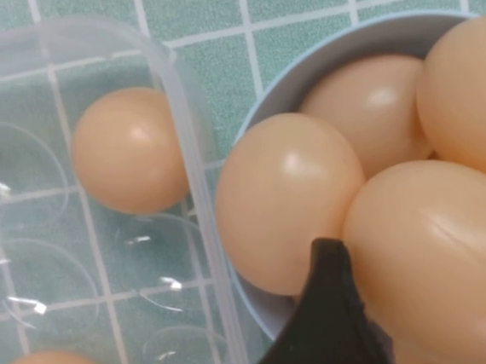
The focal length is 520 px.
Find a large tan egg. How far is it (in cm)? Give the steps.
Pixel: (292, 176)
Edges: (247, 279), (317, 119)
Span in the image = sqrt((317 - 247)**2 + (279 - 119)**2) = 175 px
Physical span ~ 5.1 cm
Distance = focal length * physical span / span in the image = 520 * 5.1 / 175 = 15.2 cm
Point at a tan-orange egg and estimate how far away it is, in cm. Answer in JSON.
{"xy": [367, 99], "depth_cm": 16.3}
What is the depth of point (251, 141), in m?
0.146
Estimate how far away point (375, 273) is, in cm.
12.2
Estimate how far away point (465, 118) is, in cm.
13.2
